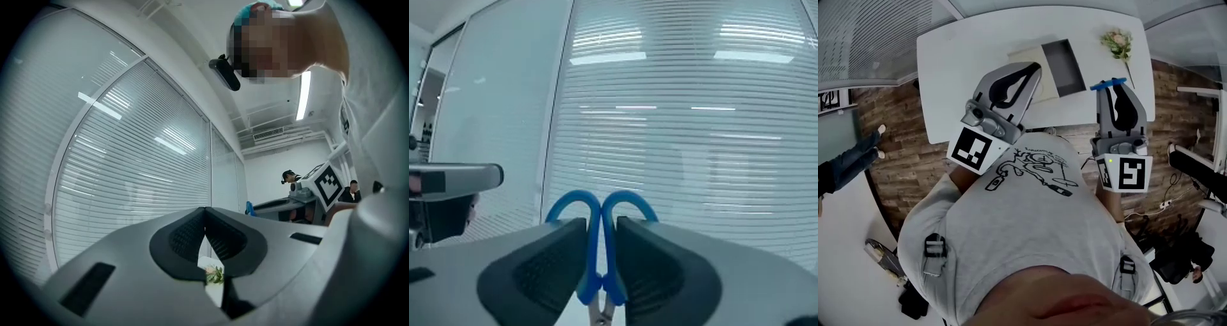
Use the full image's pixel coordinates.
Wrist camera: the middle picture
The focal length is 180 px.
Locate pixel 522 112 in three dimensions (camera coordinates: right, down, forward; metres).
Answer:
(-0.403, -0.215, 0.712)

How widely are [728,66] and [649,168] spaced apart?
44.5 centimetres

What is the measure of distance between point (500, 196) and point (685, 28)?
41.91 inches

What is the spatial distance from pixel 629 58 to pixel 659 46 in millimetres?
125

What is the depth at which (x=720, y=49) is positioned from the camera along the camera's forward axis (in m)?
0.506

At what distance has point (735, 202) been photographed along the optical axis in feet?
1.687

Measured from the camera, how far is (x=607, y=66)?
620 millimetres

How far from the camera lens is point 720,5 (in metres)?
0.488

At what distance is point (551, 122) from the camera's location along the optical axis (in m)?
0.671

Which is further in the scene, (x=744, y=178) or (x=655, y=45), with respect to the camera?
(x=655, y=45)

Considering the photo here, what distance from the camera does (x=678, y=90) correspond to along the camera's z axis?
1.827 ft

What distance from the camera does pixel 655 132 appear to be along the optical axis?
1.912 ft

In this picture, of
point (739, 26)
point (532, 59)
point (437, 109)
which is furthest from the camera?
point (437, 109)

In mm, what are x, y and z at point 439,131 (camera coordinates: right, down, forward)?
(-1231, -171, 922)

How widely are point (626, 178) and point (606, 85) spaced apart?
349mm

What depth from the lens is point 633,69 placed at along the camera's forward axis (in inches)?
23.47

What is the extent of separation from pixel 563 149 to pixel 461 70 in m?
1.034

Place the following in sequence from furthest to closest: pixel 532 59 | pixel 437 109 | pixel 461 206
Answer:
pixel 437 109 > pixel 532 59 > pixel 461 206

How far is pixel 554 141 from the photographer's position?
67.8cm

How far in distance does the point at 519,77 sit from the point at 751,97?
3.151 feet

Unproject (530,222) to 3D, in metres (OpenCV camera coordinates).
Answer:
(-0.343, 0.260, 0.703)

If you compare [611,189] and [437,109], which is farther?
[437,109]

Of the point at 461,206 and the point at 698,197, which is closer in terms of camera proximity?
the point at 461,206
